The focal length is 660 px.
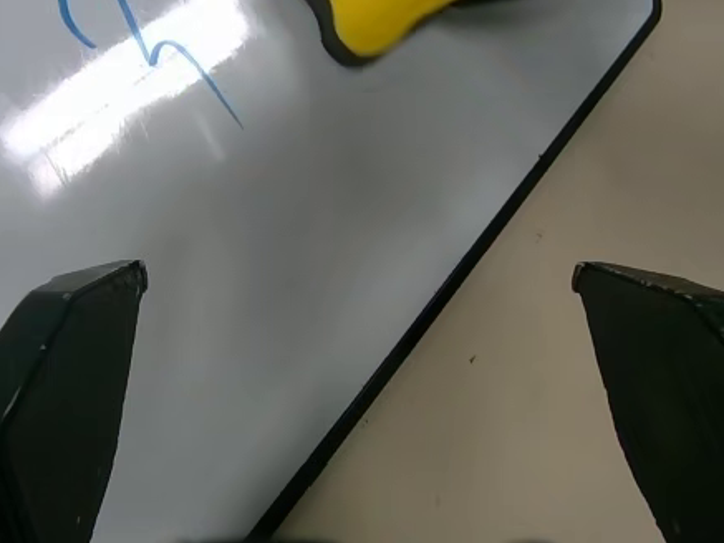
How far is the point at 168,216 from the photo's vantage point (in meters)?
0.157

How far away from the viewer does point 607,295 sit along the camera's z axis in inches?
3.93

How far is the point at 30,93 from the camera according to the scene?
0.143 metres

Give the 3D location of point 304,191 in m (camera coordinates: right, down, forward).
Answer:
(-0.016, -0.022, 0.178)

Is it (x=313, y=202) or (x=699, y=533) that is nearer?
(x=699, y=533)

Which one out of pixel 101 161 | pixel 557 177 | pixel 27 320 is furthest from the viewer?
pixel 557 177

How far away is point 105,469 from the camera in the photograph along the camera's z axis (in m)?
0.084

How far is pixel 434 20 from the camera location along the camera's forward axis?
0.203 m

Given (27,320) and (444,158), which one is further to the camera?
(444,158)

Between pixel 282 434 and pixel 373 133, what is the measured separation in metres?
0.089

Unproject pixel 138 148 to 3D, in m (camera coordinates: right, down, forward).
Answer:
(-0.055, -0.030, 0.154)

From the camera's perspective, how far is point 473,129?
208mm

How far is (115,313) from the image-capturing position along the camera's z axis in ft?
0.286

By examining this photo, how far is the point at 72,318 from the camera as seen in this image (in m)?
0.071

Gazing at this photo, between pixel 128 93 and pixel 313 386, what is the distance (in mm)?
88

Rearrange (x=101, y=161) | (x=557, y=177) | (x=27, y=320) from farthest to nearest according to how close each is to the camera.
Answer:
(x=557, y=177)
(x=101, y=161)
(x=27, y=320)

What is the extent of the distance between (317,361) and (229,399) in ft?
0.084

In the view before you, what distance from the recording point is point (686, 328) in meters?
0.080

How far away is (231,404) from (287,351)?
0.065ft

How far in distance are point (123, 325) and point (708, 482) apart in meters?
0.076

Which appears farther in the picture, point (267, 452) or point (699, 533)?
point (267, 452)

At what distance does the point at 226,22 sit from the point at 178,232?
0.197ft

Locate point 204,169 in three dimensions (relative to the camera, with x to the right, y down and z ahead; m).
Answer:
(-0.040, -0.026, 0.163)
